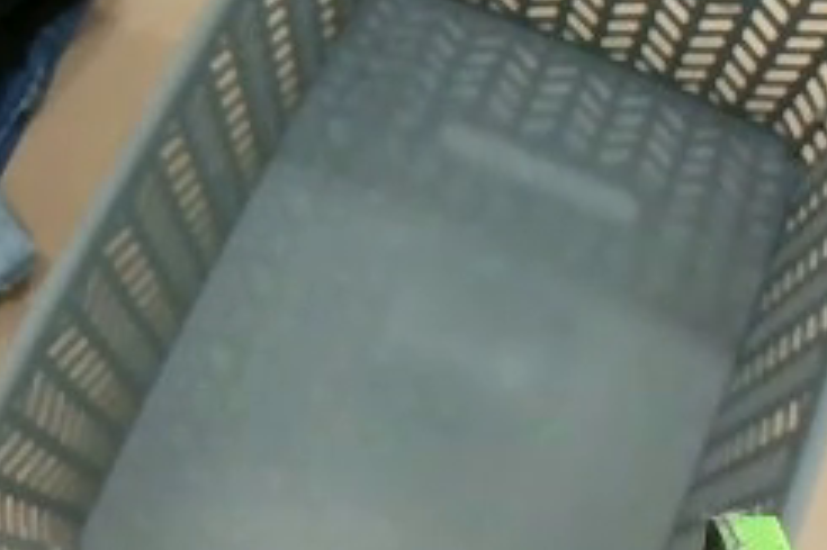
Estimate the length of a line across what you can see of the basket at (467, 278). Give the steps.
Real size ≈ 21.8 cm
Opposite edges: (129, 156), (821, 442)
Size in the image = sqrt((821 - 129)^2 + (442 - 156)^2) = 749 px
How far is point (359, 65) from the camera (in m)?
0.502
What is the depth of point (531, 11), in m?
0.497
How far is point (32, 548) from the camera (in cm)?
37.3
